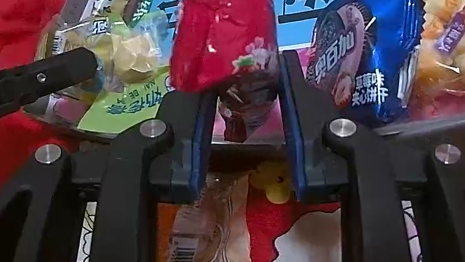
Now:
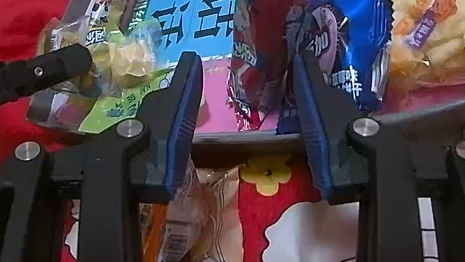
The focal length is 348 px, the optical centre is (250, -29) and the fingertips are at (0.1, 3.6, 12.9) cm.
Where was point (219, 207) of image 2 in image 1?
[227, 216]
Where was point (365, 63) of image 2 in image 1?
[393, 67]
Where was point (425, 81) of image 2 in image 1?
[452, 88]
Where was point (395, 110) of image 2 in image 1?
[420, 118]
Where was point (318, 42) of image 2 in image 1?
[343, 42]
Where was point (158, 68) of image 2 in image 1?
[163, 63]
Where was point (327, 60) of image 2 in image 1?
[352, 62]
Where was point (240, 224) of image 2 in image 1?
[248, 233]
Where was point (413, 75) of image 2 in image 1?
[440, 81]
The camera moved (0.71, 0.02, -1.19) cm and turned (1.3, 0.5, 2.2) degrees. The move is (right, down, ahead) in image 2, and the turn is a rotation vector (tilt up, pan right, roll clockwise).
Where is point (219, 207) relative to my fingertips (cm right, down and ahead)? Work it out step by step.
In image 1: (227, 216)
Lens distortion: too large to triangulate
Depth ≈ 13.2 cm
Right of the camera ≈ -1.4 cm
Down from the camera ≈ 10.7 cm
From the fingertips = (right, down, depth) - fingertips = (-1.4, 10.7, 13.2) - (0.1, 3.6, 12.9) = (-1.5, 7.1, 0.3) cm
Between the fingers? no
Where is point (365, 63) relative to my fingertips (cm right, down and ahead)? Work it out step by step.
In image 1: (393, 67)
Lens distortion: too large to triangulate
Depth ≈ 11.1 cm
Right of the camera ≈ 3.9 cm
Down from the camera ≈ 3.1 cm
From the fingertips = (right, down, depth) - fingertips = (3.9, 3.1, 11.1) - (0.1, 3.6, 12.9) = (3.8, -0.5, -1.8) cm
Between the fingers? maybe
